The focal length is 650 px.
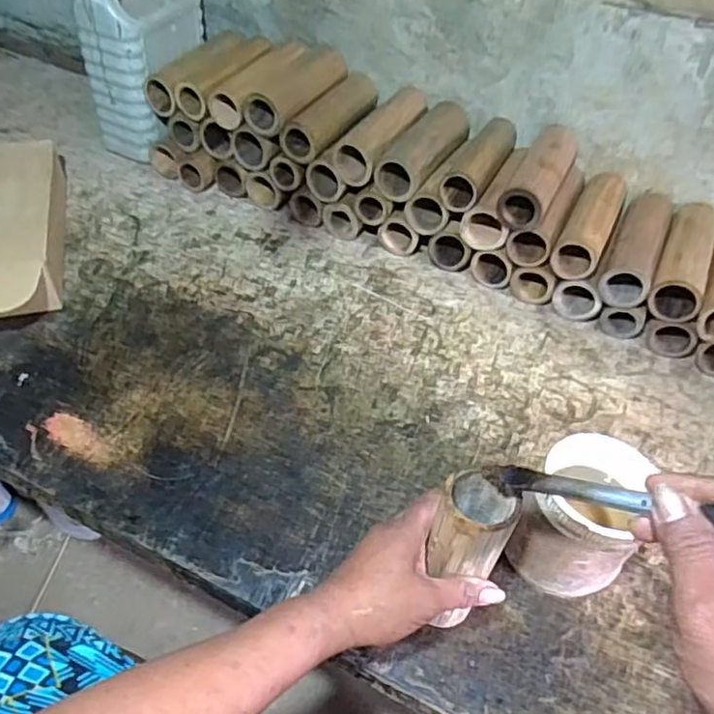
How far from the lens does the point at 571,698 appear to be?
1.698 feet

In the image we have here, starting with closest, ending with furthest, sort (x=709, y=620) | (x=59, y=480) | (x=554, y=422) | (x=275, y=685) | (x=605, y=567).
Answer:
(x=709, y=620), (x=275, y=685), (x=605, y=567), (x=59, y=480), (x=554, y=422)

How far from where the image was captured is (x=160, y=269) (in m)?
0.86

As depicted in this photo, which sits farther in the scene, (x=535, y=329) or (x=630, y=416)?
(x=535, y=329)

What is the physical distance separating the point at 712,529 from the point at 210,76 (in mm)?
836

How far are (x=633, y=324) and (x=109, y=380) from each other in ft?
2.06

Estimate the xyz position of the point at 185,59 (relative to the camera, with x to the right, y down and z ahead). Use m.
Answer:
(-0.247, -0.424, 0.959)

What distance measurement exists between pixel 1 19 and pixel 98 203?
60.4 centimetres

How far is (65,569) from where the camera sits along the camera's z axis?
1.11 metres

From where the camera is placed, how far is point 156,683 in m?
0.36

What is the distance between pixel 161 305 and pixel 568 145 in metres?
0.55

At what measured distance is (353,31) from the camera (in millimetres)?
934

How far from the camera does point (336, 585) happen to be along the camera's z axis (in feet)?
1.48

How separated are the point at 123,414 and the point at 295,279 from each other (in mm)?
288

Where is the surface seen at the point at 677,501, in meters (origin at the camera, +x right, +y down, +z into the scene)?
(0.158, 0.072, 0.322)

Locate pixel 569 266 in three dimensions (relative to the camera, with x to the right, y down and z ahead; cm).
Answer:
(26.0, -10.9, 82.6)

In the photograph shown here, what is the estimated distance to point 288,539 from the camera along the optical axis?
603 millimetres

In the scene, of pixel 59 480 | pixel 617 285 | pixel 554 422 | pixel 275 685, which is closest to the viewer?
pixel 275 685

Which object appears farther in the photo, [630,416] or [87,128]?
[87,128]

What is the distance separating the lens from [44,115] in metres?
1.10

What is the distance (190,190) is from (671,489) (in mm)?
824

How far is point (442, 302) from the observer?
2.772 ft

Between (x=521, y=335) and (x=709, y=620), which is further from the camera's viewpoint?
(x=521, y=335)
